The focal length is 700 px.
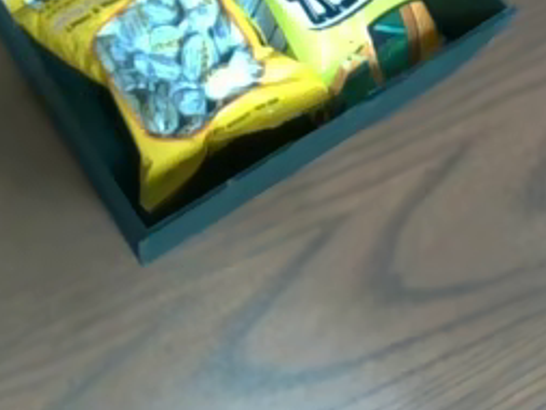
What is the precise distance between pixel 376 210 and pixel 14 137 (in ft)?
0.658

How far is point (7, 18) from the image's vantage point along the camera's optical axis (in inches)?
12.35

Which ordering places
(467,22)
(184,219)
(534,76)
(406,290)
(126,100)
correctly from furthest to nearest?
(534,76) > (406,290) > (467,22) > (126,100) > (184,219)

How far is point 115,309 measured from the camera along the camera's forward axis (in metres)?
0.358

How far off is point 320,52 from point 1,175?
0.179 m

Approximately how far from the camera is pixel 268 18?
0.368 metres

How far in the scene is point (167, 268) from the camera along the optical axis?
1.205ft

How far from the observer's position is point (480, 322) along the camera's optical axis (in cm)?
38.8

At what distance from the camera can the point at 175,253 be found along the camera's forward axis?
14.55 inches

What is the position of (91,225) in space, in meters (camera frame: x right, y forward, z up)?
(-0.097, 0.365, -0.011)

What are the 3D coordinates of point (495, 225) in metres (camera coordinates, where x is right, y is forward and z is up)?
(0.117, 0.401, -0.012)

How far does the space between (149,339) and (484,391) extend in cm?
17.6

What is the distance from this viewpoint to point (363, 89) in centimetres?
36.6

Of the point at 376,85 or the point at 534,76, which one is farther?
the point at 534,76

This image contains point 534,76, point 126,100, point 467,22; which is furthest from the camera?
point 534,76

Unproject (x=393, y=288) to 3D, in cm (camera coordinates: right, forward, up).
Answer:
(6.2, 38.5, -4.4)

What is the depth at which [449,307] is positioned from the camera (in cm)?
38.7

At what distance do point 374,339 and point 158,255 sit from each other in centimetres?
12.1

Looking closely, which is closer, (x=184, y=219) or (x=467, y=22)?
(x=184, y=219)

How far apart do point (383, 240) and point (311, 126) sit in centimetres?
7.3

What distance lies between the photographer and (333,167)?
0.393 metres

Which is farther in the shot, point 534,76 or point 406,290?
point 534,76

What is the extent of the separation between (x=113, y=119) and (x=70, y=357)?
0.425 feet
